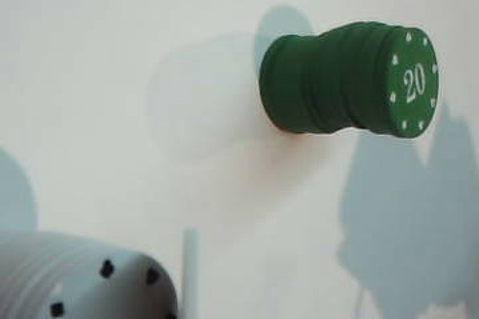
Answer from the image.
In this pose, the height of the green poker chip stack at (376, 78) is 5.5 cm.
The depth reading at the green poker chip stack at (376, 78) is 19.9 cm.
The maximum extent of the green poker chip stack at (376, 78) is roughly 6.5 cm.
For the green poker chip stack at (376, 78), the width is 3.7 cm.
